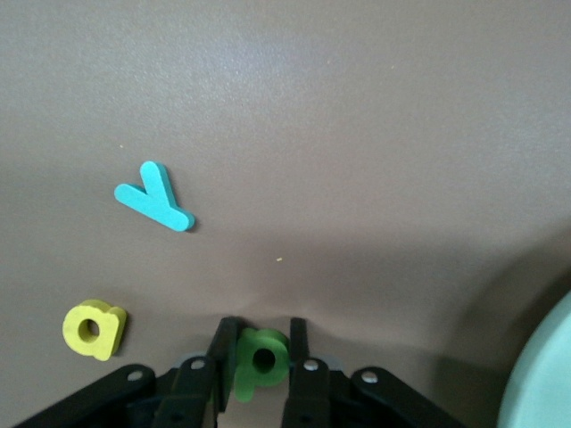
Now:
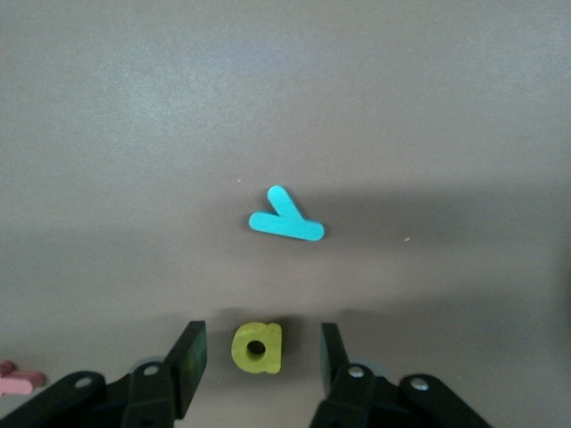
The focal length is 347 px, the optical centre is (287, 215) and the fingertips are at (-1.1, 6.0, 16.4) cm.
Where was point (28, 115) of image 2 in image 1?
out of view
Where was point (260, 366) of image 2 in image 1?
[89, 349]
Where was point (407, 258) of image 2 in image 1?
[273, 278]
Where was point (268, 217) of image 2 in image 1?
[135, 191]
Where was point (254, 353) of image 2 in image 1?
[87, 334]
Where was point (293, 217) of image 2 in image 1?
[161, 199]
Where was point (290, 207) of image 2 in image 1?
[160, 188]
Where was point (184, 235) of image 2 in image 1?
[46, 186]
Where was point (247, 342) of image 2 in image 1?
[82, 319]
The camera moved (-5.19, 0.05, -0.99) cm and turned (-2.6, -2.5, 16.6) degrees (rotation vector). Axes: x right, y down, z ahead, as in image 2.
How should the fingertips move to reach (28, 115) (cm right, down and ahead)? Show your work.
Same point in image 1: out of view, so can't triangulate
Depth by eye ~ 16.6 cm
Right of the camera ~ -12.6 cm
Down from the camera ~ -4.9 cm
Offset = (right, down, depth) - fingertips = (-12.6, -4.9, 16.6) - (-1.1, 6.0, 16.4) = (-11.5, -10.9, 0.2) cm
Between the fingers? no
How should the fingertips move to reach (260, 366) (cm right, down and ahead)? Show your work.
Same point in image 1: (89, 349)
Lens distortion: small
Corrected for the turn = (89, 349) rotated by (2.6, 2.5, -16.6) degrees = (154, 375)
Disparity in x = 154 - 260 = -106 px
Pixels from centre = 154 - 287 = -133 px
Depth = (focal length * move right - pixels from centre * move ahead) / disparity = (347 * (-5.19) - (-133) * (-0.99)) / (-106) = (-1800.93 - 131.67) / (-106) = -1932.6 / (-106) = 18.2 cm
Right of the camera = (x - centre x) * depth / focal length = (260 - 287) * 18.2 / 347 = -1.4 cm
Down from the camera = (y - centre y) * depth / focal length = (366 - 215) * 18.2 / 347 = 7.9 cm
Offset = (right, down, depth) - fingertips = (-1.4, 7.9, 18.2) - (-1.1, 6.0, 16.4) = (-0.3, 1.9, 1.8) cm
Between the fingers? no
